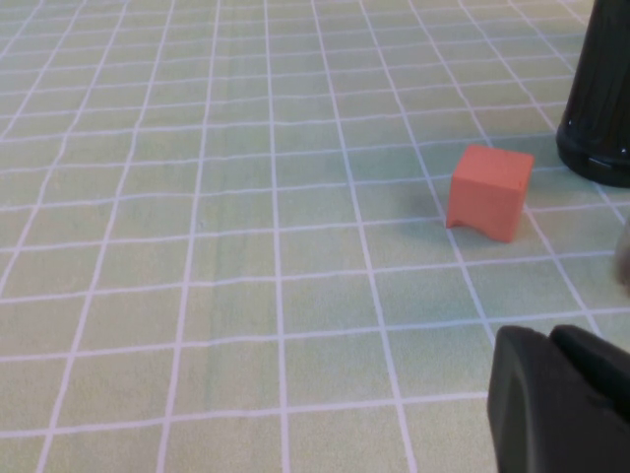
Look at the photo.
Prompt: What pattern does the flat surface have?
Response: A grid of pale lines

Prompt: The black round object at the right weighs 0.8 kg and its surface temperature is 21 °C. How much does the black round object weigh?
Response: The black round object weighs 0.8 kg.

Prompt: Looking at the picture, what's the actual width of the orange block at (489, 192)?
Response: I'd put it at 37 mm.

Prompt: Need depth of the orange block at (489, 192) from the camera.
Response: 305 mm, roughly.

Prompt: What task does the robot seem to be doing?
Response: Probably moving to pick up an object

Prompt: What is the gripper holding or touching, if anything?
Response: It doesn't appear to be holding or touching anything that can be seen.

